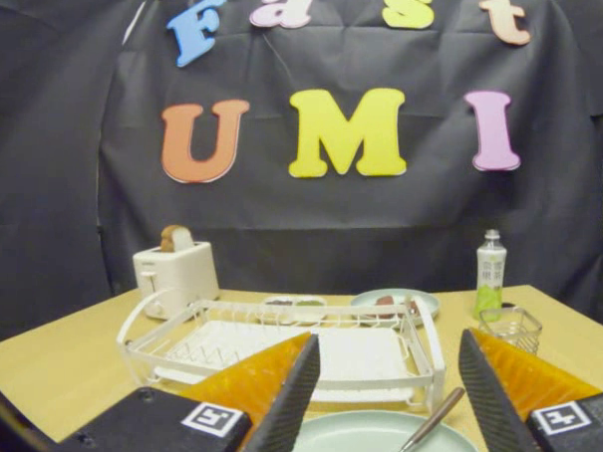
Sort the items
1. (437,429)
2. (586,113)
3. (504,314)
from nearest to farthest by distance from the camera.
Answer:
(437,429)
(504,314)
(586,113)

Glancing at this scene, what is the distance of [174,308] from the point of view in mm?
617

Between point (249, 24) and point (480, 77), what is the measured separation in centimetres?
83.1

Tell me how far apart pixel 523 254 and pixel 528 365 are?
0.927m

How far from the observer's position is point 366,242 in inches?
35.24

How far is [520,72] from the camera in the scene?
0.752 m

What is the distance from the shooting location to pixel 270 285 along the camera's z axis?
37.23 inches

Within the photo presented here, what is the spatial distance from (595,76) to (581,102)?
5.38 inches

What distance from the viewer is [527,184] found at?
0.792m

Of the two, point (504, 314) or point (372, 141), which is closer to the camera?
point (504, 314)

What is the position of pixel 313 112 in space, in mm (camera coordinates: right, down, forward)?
(21, -385, 902)

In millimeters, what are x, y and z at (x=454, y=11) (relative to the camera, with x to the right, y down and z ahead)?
(481, -893, 799)

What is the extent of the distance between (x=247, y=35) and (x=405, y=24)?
1.781 ft

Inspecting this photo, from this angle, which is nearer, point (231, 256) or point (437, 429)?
point (437, 429)

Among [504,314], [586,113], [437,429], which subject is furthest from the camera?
[586,113]

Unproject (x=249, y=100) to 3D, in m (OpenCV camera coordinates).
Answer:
(-0.184, -0.439, 0.928)

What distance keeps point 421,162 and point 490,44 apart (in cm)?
57.9

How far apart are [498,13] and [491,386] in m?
1.332

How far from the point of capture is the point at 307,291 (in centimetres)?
92.9

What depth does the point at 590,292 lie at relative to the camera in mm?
738

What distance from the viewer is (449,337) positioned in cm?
48.6

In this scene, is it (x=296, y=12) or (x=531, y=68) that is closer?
(x=531, y=68)

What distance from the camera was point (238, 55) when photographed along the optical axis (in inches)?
36.28
